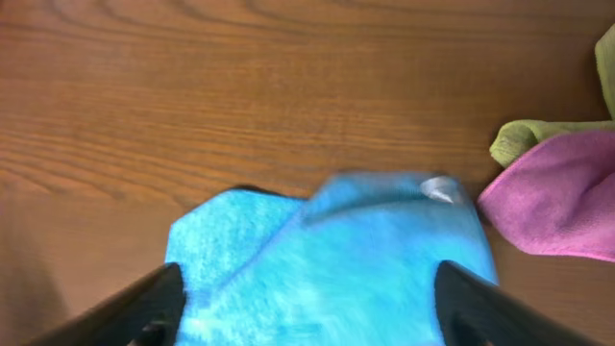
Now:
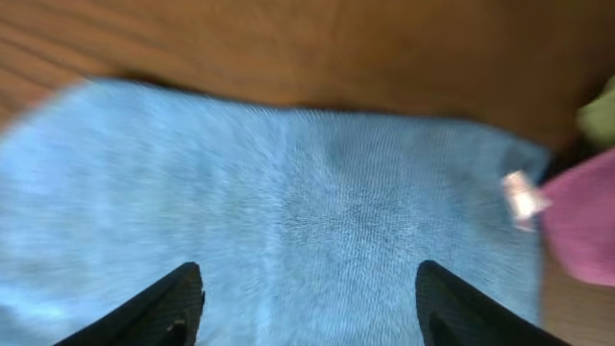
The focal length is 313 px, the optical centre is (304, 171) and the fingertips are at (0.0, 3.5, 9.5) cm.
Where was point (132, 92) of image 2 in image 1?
[249, 195]
